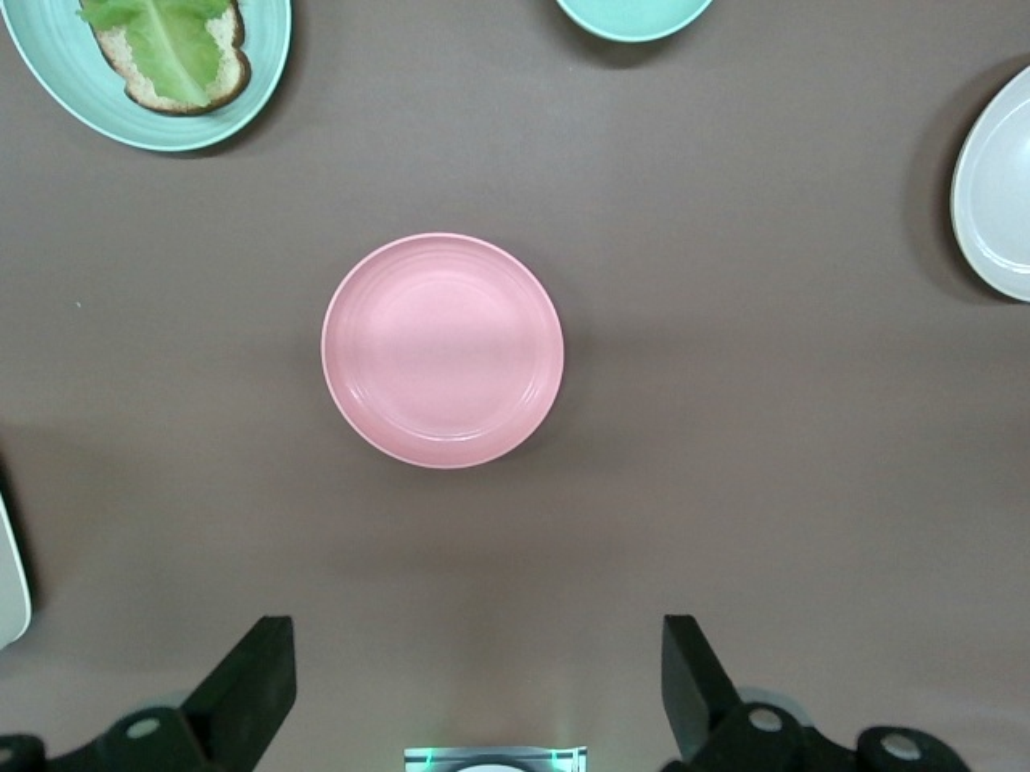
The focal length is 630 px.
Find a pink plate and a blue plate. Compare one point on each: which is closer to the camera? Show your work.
Pink plate: at (441, 330), depth ≈ 53.1 cm
Blue plate: at (55, 41), depth ≈ 45.6 cm
Comparison: 45.6 < 53.1
Closer to the camera: blue plate
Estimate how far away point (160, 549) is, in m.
0.586
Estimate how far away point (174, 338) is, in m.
0.529
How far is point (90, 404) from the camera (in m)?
0.544
